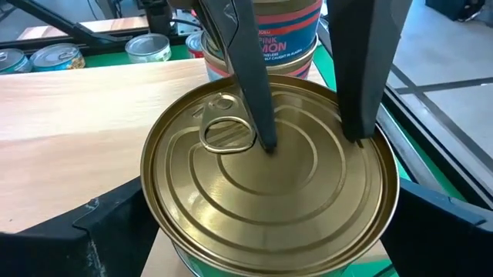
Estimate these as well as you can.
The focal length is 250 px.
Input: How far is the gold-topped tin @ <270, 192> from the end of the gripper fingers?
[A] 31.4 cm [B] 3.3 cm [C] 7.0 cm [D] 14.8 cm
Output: B
